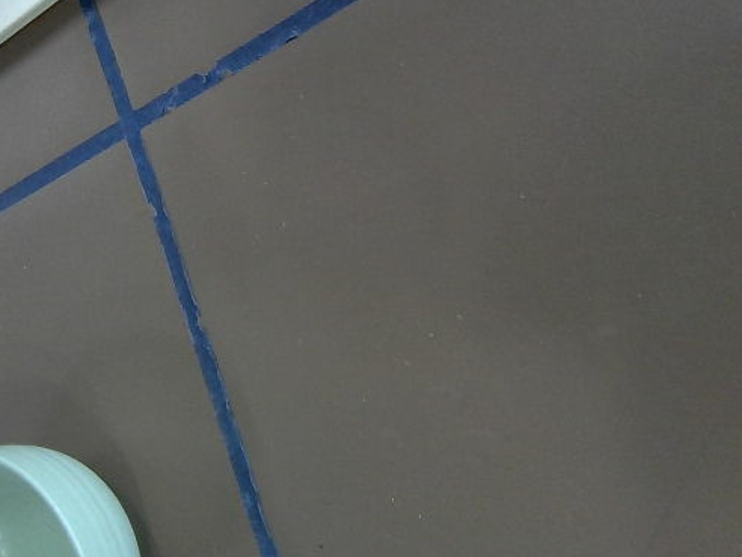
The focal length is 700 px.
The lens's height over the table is 0.27 metres.
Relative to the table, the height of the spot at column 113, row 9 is 0.00 metres.
